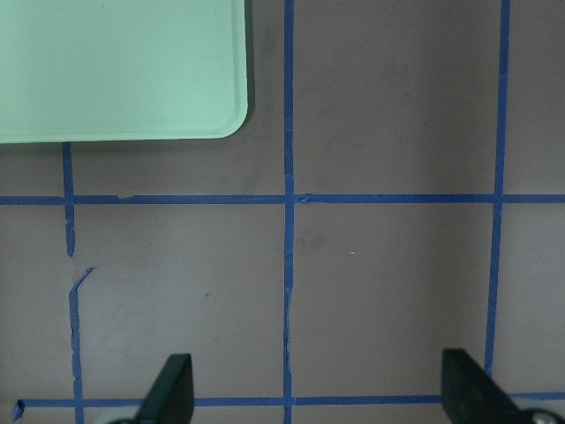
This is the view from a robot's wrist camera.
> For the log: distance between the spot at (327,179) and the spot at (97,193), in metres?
0.255 m.
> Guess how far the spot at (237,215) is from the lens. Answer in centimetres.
46.0 cm.
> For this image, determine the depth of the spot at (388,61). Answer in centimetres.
44.6 cm.
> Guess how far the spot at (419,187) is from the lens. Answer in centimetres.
46.2 cm.
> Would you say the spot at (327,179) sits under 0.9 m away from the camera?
Yes.
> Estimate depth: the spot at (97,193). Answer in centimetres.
45.3 cm.
